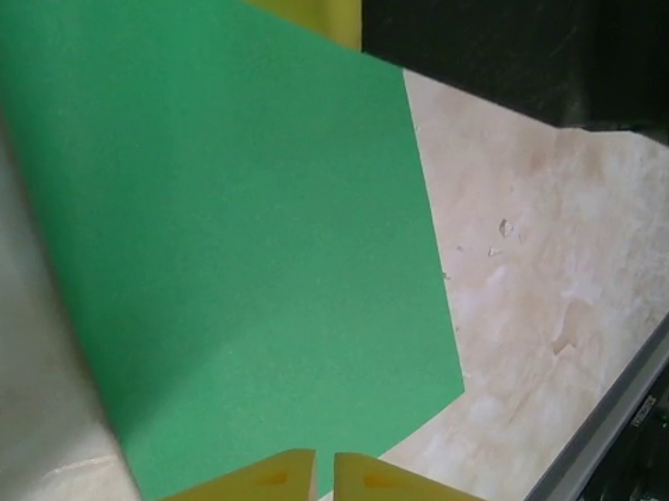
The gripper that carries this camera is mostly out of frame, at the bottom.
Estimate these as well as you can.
1. How far is the aluminium rail at pixel x=623, y=412 beyond where the jaws currently end, along the gripper axis?
The aluminium rail at pixel x=623, y=412 is 0.227 m ahead.
2. side-to-side offset of the aluminium rail at pixel x=623, y=412 from fingertips
0.205 m to the right, approximately.
